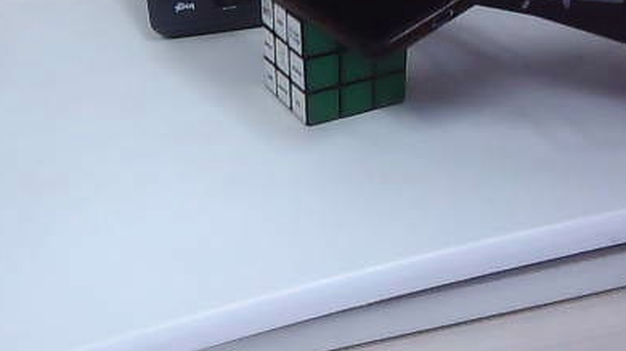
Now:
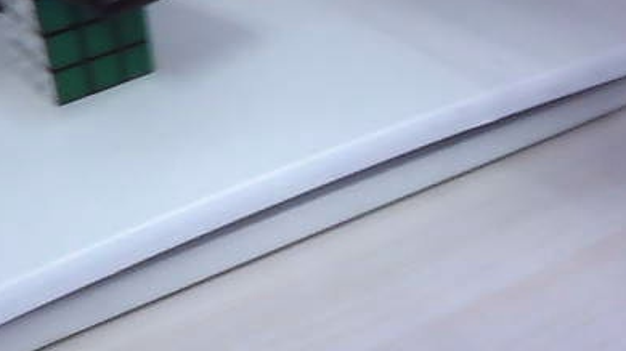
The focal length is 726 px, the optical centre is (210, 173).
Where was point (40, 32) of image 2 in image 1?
[301, 54]
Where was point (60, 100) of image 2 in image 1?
[307, 121]
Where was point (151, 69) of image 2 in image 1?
[401, 100]
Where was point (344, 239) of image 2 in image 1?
[603, 309]
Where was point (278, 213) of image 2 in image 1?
[537, 271]
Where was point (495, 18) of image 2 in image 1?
out of view
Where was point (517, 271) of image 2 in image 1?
out of view
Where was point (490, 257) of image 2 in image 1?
out of view
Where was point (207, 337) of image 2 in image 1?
out of view
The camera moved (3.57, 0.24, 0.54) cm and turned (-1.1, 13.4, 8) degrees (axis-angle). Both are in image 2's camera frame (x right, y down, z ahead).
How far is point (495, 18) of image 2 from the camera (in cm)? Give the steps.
Same point in image 1: out of view, so can't triangulate
Estimated depth ≈ 40.7 cm
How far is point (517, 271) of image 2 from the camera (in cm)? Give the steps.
Same point in image 1: out of view, so can't triangulate
Estimated depth ≈ 32.5 cm
